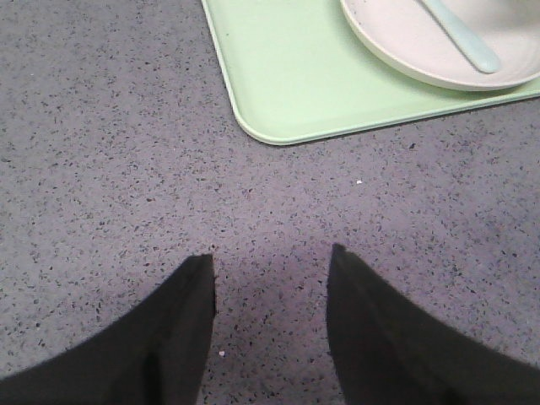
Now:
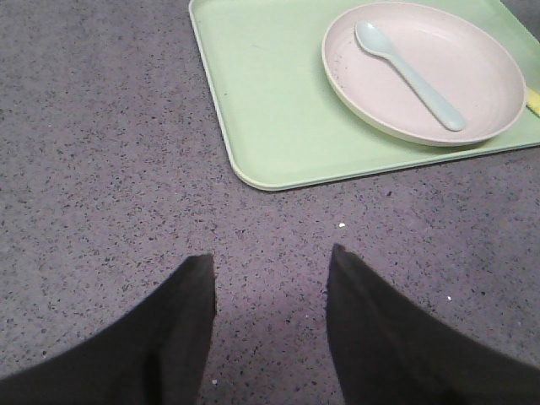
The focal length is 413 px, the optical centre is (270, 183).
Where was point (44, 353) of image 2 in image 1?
[37, 325]
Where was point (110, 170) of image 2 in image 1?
[101, 123]
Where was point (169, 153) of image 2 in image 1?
[165, 104]
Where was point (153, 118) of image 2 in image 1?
[146, 64]
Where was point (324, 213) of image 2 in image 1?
[339, 169]
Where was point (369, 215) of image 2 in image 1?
[389, 171]
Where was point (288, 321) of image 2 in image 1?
[300, 288]
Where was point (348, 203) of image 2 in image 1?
[366, 158]
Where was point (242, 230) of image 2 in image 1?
[249, 190]
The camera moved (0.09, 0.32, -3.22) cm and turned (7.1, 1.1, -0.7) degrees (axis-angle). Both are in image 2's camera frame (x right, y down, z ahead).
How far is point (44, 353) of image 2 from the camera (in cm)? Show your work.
Same point in image 1: (37, 325)
Lens distortion: small
Corrected for the turn = (37, 325) rotated by (-7.1, -1.1, 0.7) degrees = (12, 384)
Parallax in x = 12 - 44 = -32 px
Pixels from centre = 12 - 270 = -258 px
Depth = (focal length * move right - pixels from centre * move ahead) / parallax = (413 * 0.09 - (-258) * (-3.22)) / (-32) = (37.17 - 830.76) / (-32) = -793.59 / (-32) = 24.8 cm
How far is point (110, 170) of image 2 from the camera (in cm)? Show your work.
Same point in image 1: (101, 123)
Lens distortion: small
Corrected for the turn = (101, 123) rotated by (-7.1, -1.1, 0.7) degrees = (94, 172)
Parallax in x = 94 - 110 = -16 px
Pixels from centre = 94 - 270 = -176 px
Depth = (focal length * move right - pixels from centre * move ahead) / parallax = (413 * 0.09 - (-176) * (-3.22)) / (-16) = (37.17 - 566.72) / (-16) = -529.55 / (-16) = 33.1 cm
